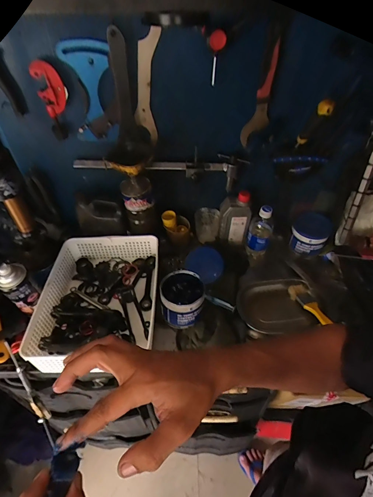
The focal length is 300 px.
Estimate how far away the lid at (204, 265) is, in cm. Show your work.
Opposite edges: (190, 251), (221, 276)
Actual span ≈ 10.8 cm
Apparent span = √((221 − 190)² + (276 − 251)²) = 40 px
Depth = focal length × actual span ÷ apparent span = 300 × 10.8 ÷ 40 = 81.0 cm
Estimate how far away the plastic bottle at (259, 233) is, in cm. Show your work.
Opposite edges: (267, 205), (252, 260)
Actual span ≈ 15.5 cm
Apparent span = √((267 − 252)² + (260 − 205)²) = 57 px
Depth = focal length × actual span ÷ apparent span = 300 × 15.5 ÷ 57 = 81.6 cm
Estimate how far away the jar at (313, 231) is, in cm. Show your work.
Opposite edges: (310, 211), (310, 255)
Actual span ≈ 12.5 cm
Apparent span = 255 − 211 = 44 px
Depth = focal length × actual span ÷ apparent span = 300 × 12.5 ÷ 44 = 85.2 cm
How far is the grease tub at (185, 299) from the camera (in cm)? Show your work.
Opposite edges: (182, 269), (182, 329)
Actual span ≈ 13.8 cm
Apparent span = 329 − 269 = 60 px
Depth = focal length × actual span ÷ apparent span = 300 × 13.8 ÷ 60 = 69.0 cm
